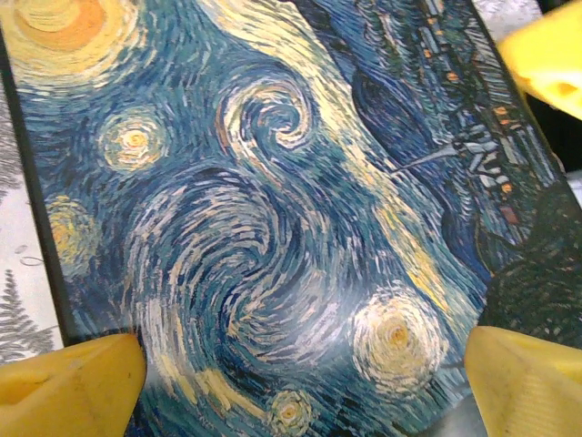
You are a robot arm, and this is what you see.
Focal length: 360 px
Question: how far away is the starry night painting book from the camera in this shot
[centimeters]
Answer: 11.0cm

